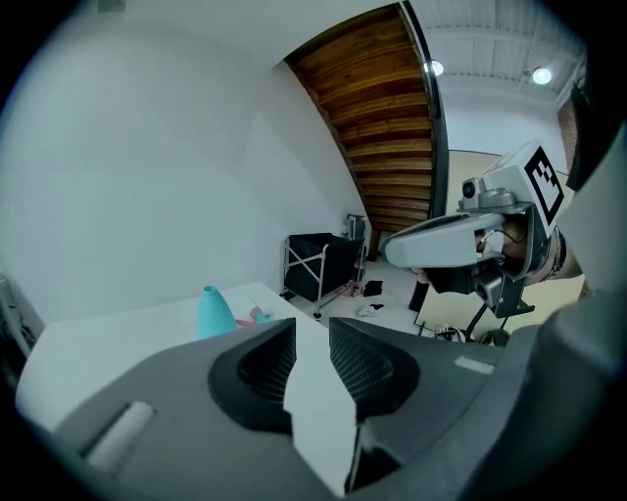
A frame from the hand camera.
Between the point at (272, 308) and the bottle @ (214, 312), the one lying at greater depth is the point at (272, 308).
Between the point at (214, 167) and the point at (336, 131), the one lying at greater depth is the point at (336, 131).
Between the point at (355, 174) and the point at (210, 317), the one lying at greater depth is the point at (355, 174).
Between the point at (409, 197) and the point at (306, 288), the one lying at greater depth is the point at (409, 197).
